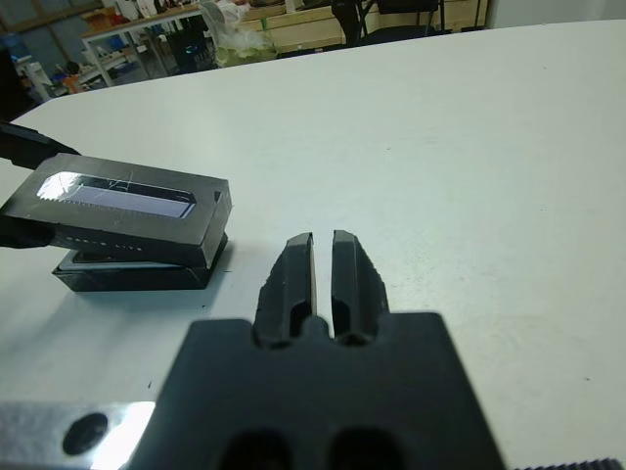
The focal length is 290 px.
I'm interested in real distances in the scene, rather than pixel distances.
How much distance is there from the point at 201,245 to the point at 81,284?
109 mm

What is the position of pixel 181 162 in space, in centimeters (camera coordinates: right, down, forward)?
(-16.4, -10.3, 33.5)

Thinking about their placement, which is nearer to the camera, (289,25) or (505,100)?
(505,100)

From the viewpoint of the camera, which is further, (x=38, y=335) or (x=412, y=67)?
(x=412, y=67)

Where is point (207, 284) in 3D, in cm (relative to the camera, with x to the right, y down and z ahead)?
(-7.7, 2.2, 19.4)

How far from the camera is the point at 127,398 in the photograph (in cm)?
14.7

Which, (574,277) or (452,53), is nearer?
(574,277)

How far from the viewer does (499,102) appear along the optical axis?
12.26 inches

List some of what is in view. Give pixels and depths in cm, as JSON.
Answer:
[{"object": "lid", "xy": [127, 210], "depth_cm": 16.9}, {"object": "box", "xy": [137, 273], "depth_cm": 18.7}]

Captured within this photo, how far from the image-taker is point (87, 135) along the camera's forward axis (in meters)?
0.459

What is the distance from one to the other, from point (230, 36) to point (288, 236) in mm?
2809

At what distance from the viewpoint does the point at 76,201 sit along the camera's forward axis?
6.56 inches

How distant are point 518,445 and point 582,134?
26.7 cm

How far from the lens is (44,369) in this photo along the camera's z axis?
167 millimetres

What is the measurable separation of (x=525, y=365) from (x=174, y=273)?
0.644 feet

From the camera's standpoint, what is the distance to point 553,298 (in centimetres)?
14.9

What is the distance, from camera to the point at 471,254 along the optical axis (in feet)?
0.580

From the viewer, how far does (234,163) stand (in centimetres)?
31.1
